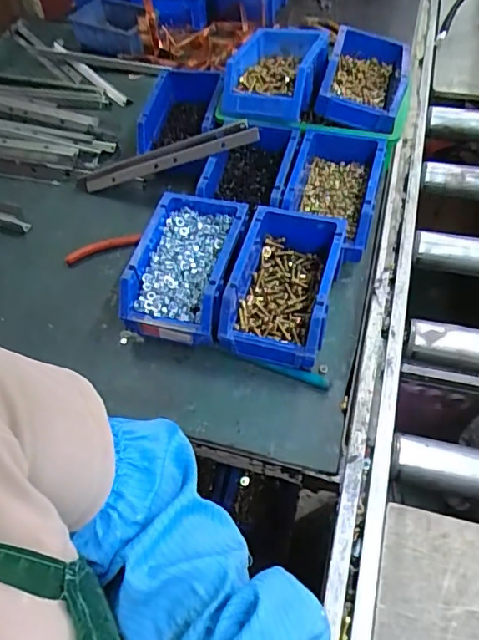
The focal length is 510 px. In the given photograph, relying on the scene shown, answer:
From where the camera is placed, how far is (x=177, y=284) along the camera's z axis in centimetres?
54.4

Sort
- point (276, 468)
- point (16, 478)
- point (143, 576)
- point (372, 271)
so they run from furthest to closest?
point (372, 271), point (276, 468), point (143, 576), point (16, 478)

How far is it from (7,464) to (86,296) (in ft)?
1.306

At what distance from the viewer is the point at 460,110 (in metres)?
0.853

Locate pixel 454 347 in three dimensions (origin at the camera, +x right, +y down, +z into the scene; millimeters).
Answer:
(248, 32, 589)

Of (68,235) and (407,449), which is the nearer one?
(407,449)

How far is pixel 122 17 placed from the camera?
37.00 inches

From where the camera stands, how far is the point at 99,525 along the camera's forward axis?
1.048 ft

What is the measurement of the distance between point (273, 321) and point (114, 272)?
21.9 cm

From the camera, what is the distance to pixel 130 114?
33.17 inches

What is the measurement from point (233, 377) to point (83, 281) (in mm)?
229

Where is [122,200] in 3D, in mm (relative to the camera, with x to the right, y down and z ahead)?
(-164, -167, 712)

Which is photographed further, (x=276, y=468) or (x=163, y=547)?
(x=276, y=468)

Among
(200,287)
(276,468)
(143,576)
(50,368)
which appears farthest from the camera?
(200,287)

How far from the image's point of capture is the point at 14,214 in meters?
0.692

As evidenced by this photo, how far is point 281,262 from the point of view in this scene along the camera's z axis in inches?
22.96

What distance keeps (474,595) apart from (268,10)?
104.0 centimetres

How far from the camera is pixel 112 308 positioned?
1.932 ft

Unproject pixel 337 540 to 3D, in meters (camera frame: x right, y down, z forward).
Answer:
(0.086, 0.192, 0.446)

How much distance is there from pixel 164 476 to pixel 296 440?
168mm

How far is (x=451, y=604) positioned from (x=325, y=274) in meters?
0.308

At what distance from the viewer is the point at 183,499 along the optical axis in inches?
12.94
